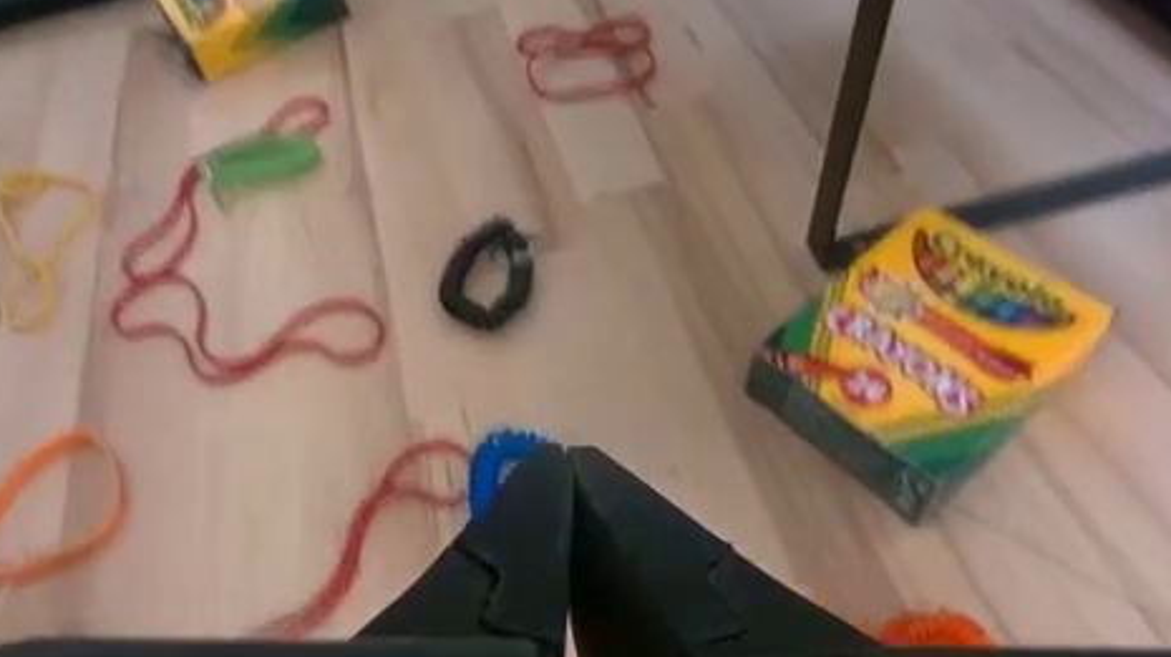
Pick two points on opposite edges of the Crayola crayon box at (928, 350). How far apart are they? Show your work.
Physical span ≈ 7.5 cm
Edges: (846, 270), (1012, 432)
Span in the image = sqrt((1012 - 846)^2 + (432 - 270)^2) = 232 px
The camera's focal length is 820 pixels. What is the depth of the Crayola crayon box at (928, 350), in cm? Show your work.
Distance from the camera = focal length * physical span / span in the image = 820 * 7.5 / 232 = 26.5 cm
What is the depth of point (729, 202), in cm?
35.7
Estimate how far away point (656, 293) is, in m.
0.332
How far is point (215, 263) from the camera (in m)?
0.383
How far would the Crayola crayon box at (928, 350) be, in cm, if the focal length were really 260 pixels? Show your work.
Distance from the camera = focal length * physical span / span in the image = 260 * 7.5 / 232 = 8.4 cm
